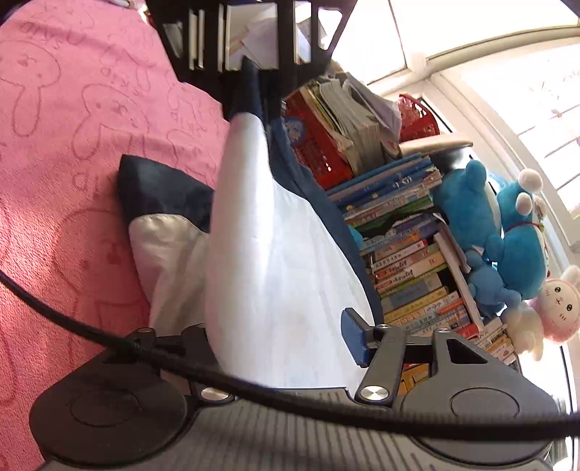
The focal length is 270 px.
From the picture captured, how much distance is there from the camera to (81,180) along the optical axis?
0.405ft

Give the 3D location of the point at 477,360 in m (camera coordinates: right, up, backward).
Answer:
(0.055, -0.033, -0.063)

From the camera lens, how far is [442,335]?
0.08m

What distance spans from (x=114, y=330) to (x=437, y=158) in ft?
1.77

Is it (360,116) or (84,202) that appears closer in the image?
(84,202)

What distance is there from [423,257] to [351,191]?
0.17 metres

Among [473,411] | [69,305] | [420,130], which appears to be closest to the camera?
[473,411]

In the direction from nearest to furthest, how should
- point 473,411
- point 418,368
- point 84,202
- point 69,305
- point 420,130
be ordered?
1. point 473,411
2. point 69,305
3. point 84,202
4. point 418,368
5. point 420,130

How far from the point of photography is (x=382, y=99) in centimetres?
43.4

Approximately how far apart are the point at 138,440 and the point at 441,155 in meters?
0.56

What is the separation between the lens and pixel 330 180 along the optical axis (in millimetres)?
475

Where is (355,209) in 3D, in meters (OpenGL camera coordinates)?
(0.106, 0.071, -0.467)

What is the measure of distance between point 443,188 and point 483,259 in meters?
0.15

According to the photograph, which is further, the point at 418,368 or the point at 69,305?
the point at 418,368

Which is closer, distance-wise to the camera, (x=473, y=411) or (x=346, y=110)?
(x=473, y=411)

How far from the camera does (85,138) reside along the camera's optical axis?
13.3 centimetres

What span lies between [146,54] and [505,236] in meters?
0.64

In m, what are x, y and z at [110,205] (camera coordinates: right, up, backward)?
(-0.118, 0.029, -0.142)

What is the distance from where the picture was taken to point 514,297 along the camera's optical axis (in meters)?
0.35

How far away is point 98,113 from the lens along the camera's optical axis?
0.490 ft

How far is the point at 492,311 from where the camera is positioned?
1.301ft

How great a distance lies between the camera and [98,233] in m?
0.13

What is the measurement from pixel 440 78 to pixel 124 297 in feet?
3.21
